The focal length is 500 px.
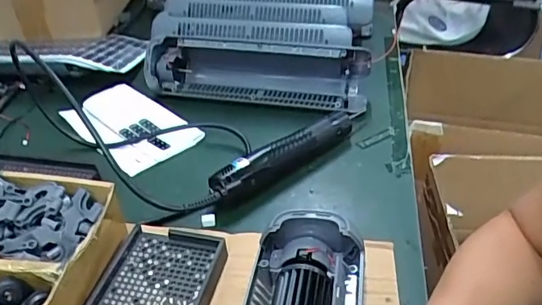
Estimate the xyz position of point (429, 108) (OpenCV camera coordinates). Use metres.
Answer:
(0.433, -0.120, 1.360)

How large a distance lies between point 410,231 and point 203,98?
1.208ft

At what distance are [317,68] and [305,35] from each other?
170 mm

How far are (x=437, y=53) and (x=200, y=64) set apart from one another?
0.925m

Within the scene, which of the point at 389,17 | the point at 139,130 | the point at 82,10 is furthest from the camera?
the point at 389,17

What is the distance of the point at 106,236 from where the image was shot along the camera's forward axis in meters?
0.457

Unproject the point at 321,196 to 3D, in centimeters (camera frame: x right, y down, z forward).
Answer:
(5.4, 4.7, 53.6)

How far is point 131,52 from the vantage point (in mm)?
861

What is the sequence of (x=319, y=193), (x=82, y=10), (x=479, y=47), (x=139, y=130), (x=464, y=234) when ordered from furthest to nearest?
1. (x=479, y=47)
2. (x=464, y=234)
3. (x=82, y=10)
4. (x=139, y=130)
5. (x=319, y=193)

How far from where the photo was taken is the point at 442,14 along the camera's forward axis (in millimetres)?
1764

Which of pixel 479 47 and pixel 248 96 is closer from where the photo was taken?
pixel 248 96

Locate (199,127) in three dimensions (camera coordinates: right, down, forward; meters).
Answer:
(-0.091, -0.033, 0.637)

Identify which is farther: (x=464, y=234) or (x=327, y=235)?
(x=464, y=234)

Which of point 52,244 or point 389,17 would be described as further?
point 389,17

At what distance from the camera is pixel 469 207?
3.090 feet

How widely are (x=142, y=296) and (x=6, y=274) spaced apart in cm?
10.4

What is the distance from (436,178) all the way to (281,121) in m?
0.369

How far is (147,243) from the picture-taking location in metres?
0.460

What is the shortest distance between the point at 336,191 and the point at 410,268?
0.120m

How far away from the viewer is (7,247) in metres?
0.399

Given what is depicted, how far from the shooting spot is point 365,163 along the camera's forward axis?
0.587 m

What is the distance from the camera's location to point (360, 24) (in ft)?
3.239

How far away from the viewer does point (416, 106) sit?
1324mm
